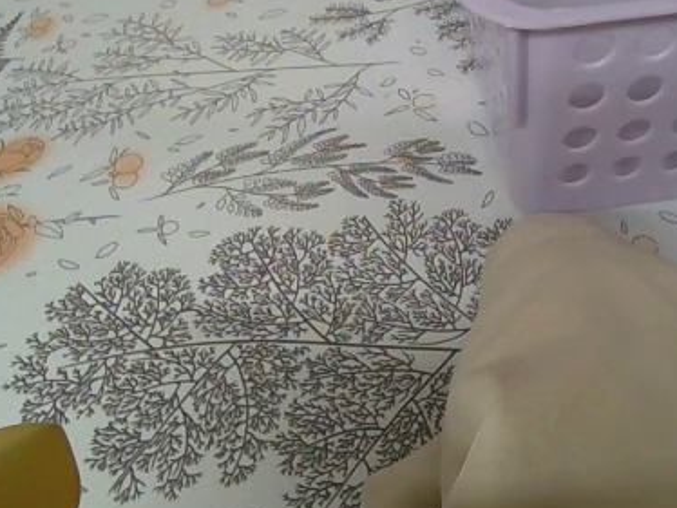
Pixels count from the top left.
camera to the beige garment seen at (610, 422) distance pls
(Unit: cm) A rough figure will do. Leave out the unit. 10
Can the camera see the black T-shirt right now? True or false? False
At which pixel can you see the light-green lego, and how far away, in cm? Not in this picture
